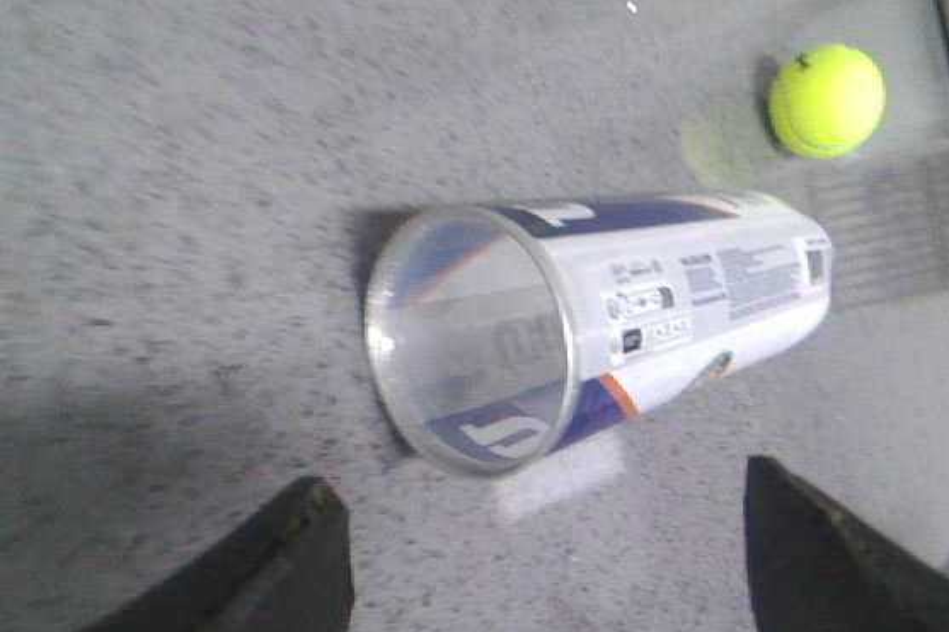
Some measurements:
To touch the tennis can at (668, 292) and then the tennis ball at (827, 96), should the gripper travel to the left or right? right
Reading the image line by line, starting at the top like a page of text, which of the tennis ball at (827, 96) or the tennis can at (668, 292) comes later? the tennis can
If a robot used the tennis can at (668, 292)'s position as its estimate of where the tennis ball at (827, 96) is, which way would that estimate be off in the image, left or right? left
